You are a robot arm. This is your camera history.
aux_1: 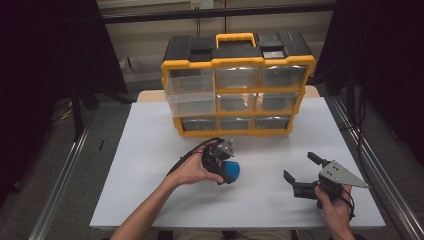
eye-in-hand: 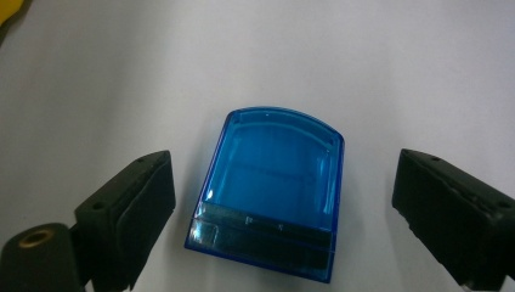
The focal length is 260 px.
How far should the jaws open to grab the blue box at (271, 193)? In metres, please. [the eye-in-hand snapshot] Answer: 0.050
